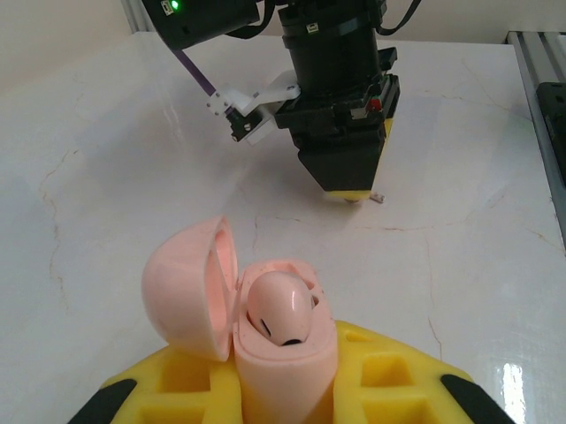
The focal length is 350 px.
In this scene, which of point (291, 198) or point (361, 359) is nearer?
point (361, 359)

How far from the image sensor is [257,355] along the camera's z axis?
63mm

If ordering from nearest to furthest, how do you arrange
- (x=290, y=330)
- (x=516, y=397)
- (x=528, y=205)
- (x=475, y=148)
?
(x=290, y=330) → (x=516, y=397) → (x=528, y=205) → (x=475, y=148)

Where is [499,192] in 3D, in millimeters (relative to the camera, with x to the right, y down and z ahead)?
(185, -15, 296)

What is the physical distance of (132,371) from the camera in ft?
0.22

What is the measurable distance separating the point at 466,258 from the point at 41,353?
0.968 feet

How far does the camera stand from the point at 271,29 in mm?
666

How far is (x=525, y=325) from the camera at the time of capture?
21.0 centimetres

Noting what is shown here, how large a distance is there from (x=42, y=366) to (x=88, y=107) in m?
0.38

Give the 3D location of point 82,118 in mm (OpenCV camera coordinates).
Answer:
(-268, -122, 459)

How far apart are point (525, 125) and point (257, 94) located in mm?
294

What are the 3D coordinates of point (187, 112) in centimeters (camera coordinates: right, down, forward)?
(-12.5, -12.6, 44.7)

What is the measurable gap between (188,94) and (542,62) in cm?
48.7

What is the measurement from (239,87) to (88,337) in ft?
1.22

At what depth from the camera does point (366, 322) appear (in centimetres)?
22.0

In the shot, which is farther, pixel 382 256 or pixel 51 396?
pixel 382 256

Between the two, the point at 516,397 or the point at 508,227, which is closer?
the point at 516,397

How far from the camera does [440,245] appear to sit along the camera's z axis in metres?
0.26

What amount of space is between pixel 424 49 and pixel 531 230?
0.38 meters

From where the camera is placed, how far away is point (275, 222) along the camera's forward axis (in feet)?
0.96

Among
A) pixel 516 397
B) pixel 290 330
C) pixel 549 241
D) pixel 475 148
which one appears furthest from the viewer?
pixel 475 148

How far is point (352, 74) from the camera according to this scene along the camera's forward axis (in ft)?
0.72

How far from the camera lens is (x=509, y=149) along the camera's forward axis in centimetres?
33.7
